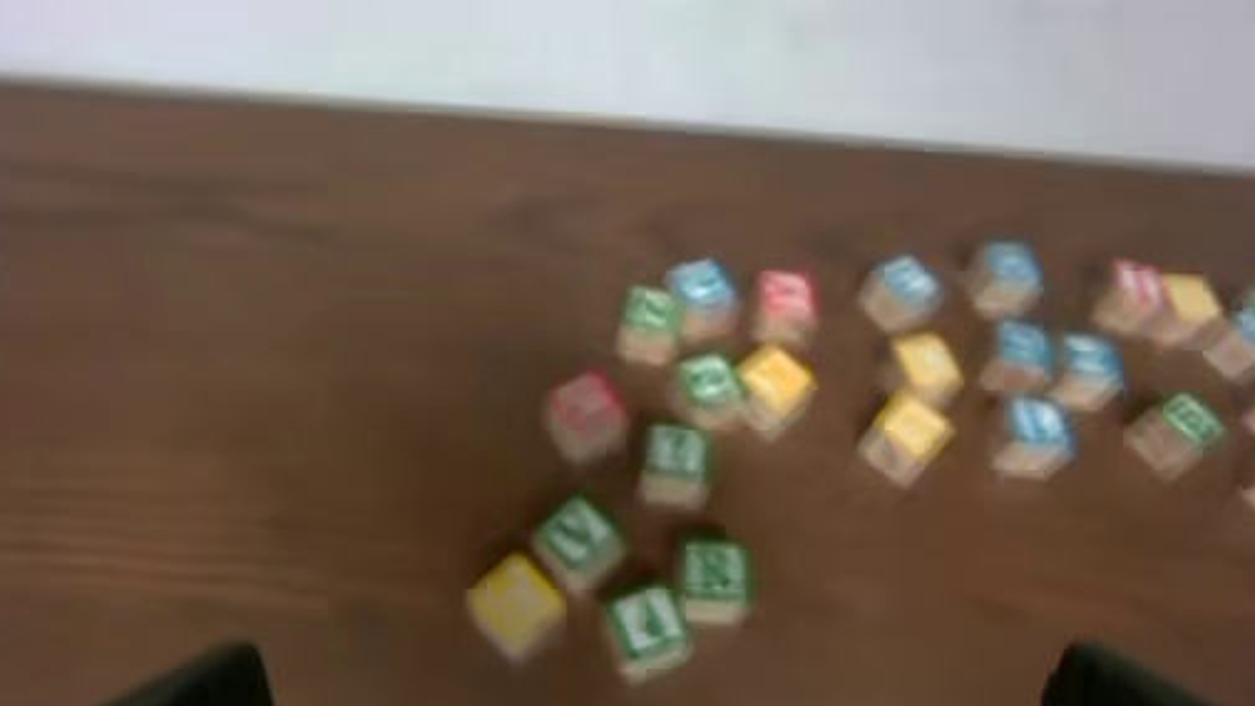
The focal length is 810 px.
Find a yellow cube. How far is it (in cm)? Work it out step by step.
Location: (776, 379)
Opposite edges: (746, 414), (797, 363)
Apparent size = sqrt((797 - 746)^2 + (414 - 363)^2) = 72 px
True size: about 3.9 cm
Depth = focal length * true size / apparent size = 810 * 3.9 / 72 = 43.9 cm
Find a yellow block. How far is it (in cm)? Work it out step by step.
Location: (913, 426)
Opposite edges: (888, 407), (941, 445)
Apparent size = sqrt((941 - 888)^2 + (445 - 407)^2) = 65 px
True size: about 3.3 cm
Depth = focal length * true size / apparent size = 810 * 3.3 / 65 = 41.1 cm
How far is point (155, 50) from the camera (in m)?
0.52
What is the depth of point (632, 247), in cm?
51.1
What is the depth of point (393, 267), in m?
0.48
